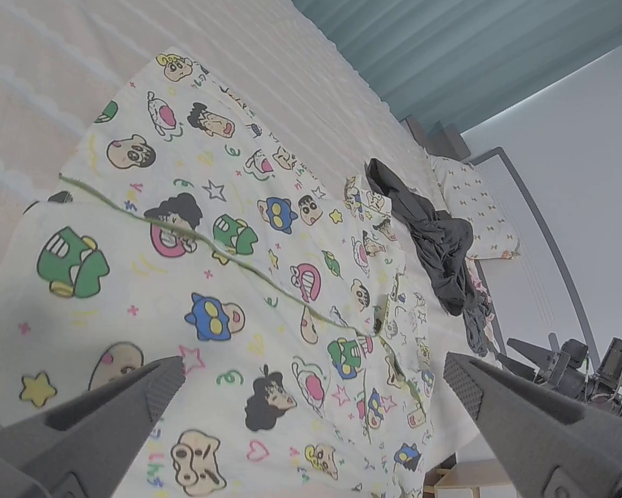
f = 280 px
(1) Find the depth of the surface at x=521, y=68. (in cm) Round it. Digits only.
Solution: 129
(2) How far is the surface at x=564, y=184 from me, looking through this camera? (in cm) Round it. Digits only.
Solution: 121
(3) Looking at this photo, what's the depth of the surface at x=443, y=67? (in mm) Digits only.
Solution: 1342
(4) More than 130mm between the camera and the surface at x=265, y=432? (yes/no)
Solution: yes
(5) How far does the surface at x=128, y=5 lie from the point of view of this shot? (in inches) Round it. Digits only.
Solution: 10
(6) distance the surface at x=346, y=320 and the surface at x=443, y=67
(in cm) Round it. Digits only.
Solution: 170
